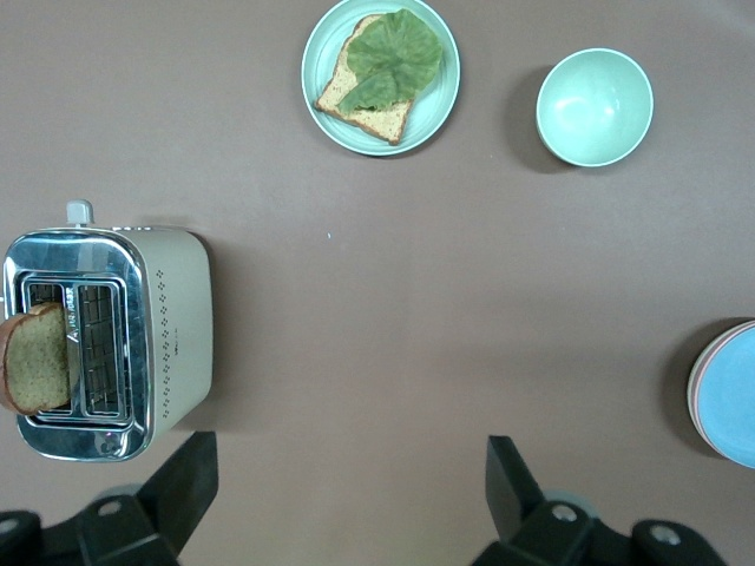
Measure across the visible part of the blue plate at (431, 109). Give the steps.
Real span: about 19.7 cm
Opposite edges: (302, 77), (459, 77)
Span in pixels = 459 - 302 = 157 px
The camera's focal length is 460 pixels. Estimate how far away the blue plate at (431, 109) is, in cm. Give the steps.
Depth = focal length * real span / span in pixels = 460 * 19.7 / 157 = 57.7 cm
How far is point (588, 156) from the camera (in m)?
0.57
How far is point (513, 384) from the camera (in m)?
0.63
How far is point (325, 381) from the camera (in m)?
0.65
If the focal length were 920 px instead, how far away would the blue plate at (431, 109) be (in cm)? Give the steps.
Depth = focal length * real span / span in pixels = 920 * 19.7 / 157 = 115.4 cm
